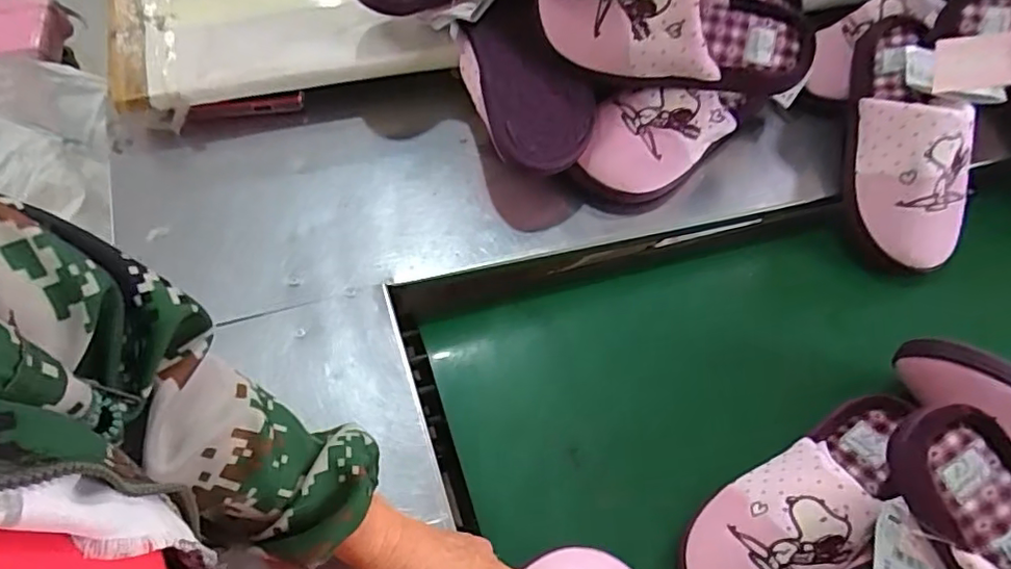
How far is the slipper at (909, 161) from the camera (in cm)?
53.8
